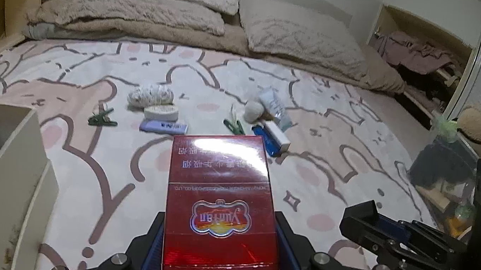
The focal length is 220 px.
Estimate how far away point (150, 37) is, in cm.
65.9
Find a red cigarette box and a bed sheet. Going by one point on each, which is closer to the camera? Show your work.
Red cigarette box: at (221, 242), depth ≈ 9.7 cm
Bed sheet: at (345, 159), depth ≈ 40.3 cm
Depths: 9.7 < 40.3
Answer: red cigarette box
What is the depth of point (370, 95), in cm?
82.7
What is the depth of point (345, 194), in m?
0.32
